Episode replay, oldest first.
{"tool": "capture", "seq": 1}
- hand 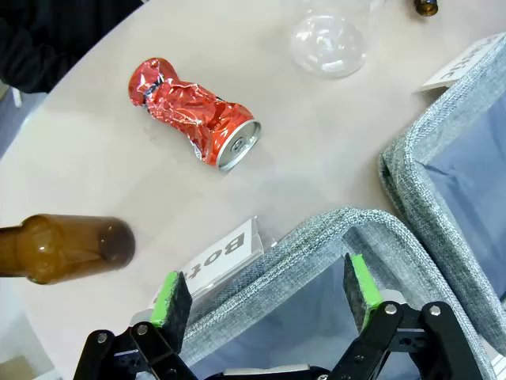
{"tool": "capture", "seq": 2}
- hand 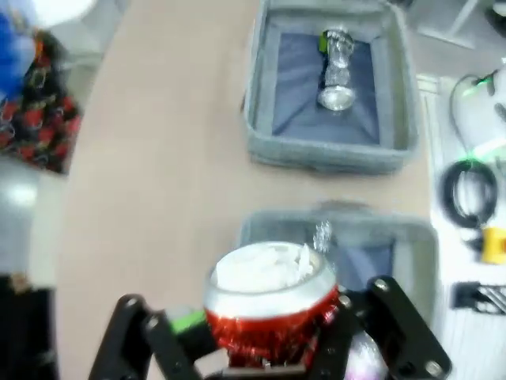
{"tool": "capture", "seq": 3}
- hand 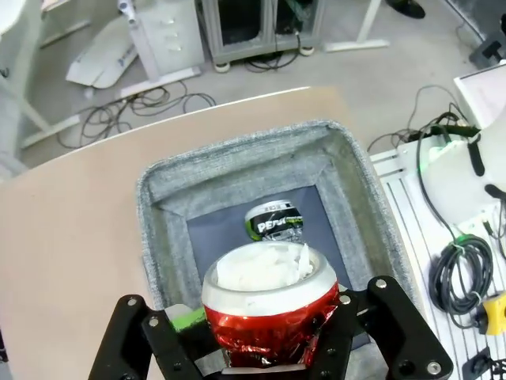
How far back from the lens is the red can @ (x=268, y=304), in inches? 3.2
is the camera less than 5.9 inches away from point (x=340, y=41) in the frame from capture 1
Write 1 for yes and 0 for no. 0
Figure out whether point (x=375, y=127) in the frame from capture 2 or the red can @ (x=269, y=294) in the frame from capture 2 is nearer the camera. red can @ (x=269, y=294) in the frame from capture 2
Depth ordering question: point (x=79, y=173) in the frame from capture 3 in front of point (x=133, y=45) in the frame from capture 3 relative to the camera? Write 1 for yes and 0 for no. 1
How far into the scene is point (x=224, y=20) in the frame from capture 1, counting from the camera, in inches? 10.9
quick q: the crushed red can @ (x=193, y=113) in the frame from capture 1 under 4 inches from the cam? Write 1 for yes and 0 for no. 0
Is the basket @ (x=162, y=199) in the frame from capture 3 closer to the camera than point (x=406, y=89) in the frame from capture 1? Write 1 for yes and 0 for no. 0
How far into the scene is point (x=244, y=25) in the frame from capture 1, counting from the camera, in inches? 10.7
